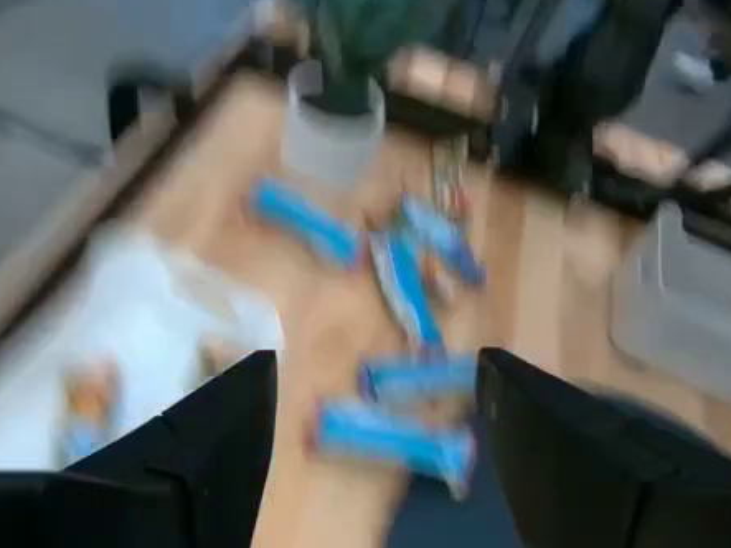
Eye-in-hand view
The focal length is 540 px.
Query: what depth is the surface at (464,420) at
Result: 42.4 centimeters.
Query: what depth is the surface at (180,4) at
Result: 235.7 centimeters.
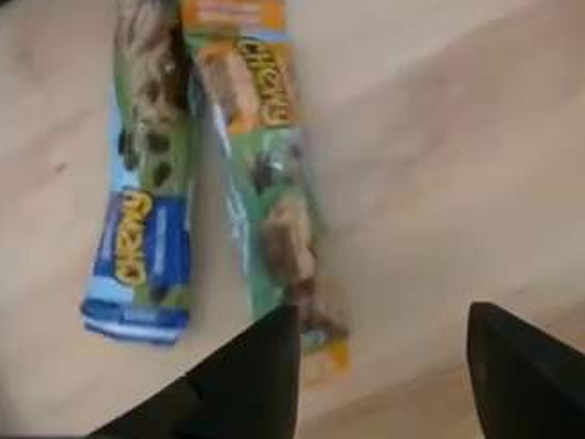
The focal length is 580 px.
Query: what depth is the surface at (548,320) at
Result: 19.9 centimeters.
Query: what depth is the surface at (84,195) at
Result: 22.6 centimeters.
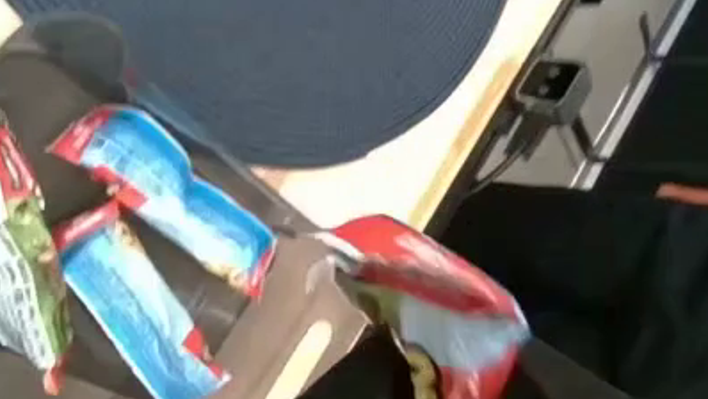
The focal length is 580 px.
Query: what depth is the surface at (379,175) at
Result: 40.5 centimeters.
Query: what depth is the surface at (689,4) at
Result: 256.6 centimeters.
